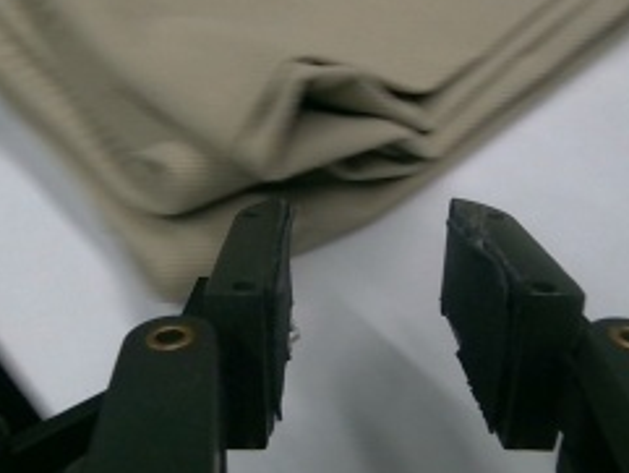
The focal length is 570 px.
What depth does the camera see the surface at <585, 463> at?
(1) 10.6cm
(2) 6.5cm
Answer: 2
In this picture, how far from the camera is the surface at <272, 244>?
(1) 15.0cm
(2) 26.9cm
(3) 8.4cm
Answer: 3
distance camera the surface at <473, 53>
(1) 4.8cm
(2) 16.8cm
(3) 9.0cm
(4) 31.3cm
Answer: 2
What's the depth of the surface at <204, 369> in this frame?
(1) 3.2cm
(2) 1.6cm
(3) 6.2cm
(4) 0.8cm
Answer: 3
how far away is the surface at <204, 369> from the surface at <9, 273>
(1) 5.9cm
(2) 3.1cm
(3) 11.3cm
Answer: 3
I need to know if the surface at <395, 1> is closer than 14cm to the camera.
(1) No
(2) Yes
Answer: 1
